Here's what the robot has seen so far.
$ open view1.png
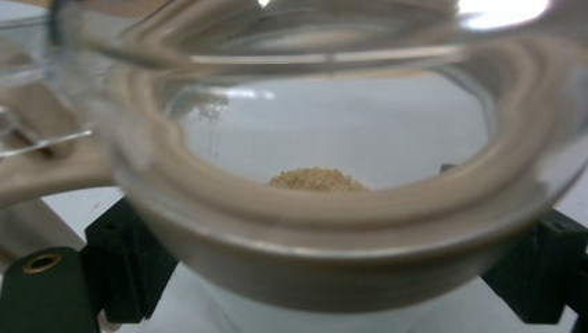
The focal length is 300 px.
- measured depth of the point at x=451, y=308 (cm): 11
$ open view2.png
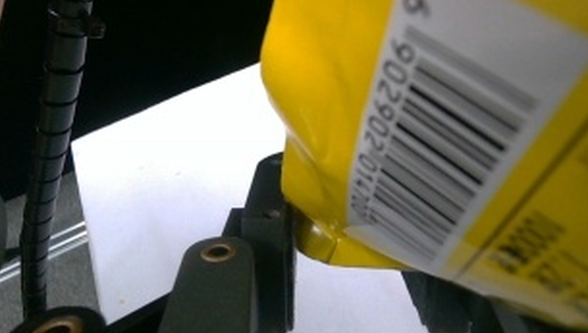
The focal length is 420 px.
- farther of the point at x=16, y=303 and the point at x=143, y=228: point at x=16, y=303
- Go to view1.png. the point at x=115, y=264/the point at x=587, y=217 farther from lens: point at x=587, y=217
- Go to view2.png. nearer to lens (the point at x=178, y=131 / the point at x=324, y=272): point at x=324, y=272
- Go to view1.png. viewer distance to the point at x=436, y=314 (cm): 11
